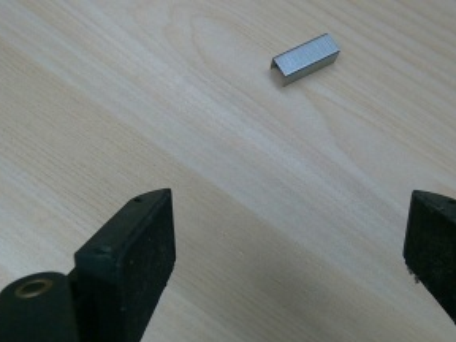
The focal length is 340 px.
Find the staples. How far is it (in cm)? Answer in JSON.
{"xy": [306, 57], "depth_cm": 17.4}
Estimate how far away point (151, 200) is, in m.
0.089
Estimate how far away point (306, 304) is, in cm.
15.4
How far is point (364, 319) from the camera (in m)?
0.154
